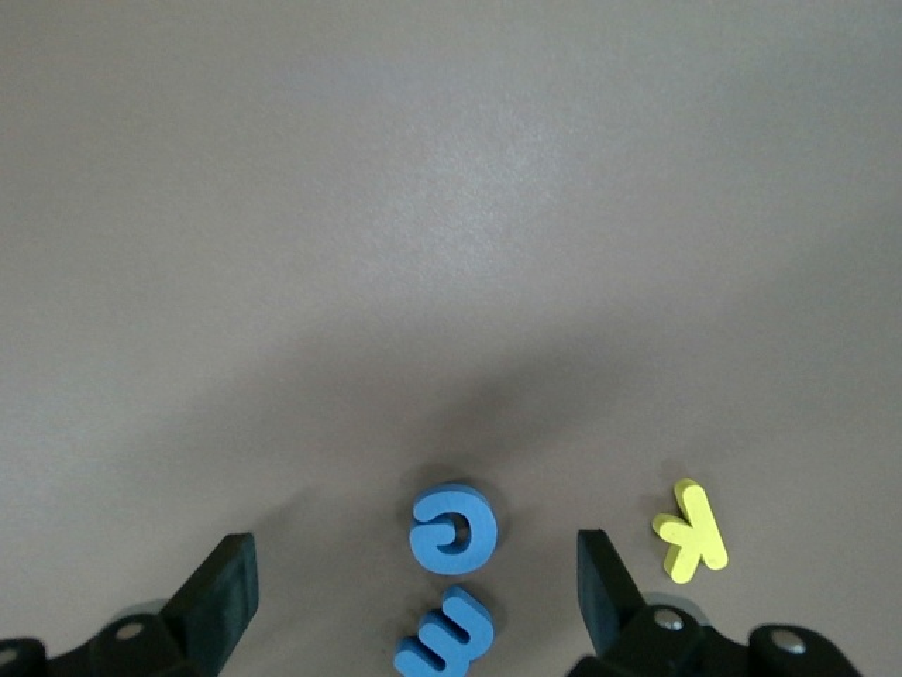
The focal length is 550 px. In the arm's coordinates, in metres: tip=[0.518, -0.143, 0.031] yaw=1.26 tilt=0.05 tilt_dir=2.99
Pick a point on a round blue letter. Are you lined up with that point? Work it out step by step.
Round blue letter: at (454, 528)
Going straight down, the gripper lands at: (423, 504)
Error right in the picture ≈ 0.011 m
Error up in the picture ≈ -0.010 m
Picture right, in the arm's axes = (cos(yaw), sin(yaw)) = (cos(1.26), sin(1.26)) = (0.306, 0.952)
Picture up, in the arm's axes = (-sin(yaw), cos(yaw)) = (-0.952, 0.306)
Move = error right × picture right + error up × picture up = 0.011 × (0.306, 0.952) + (-0.010) × (-0.952, 0.306) = (0.013, 0.007) m
New position = tip + move = (0.518, -0.143) + (0.013, 0.007) = (0.531, -0.136) m
Distance to move = √(0.013² + 0.007²) = 0.015 m
Lined up (within 0.02 m)? 0.015 < 0.02, so yes
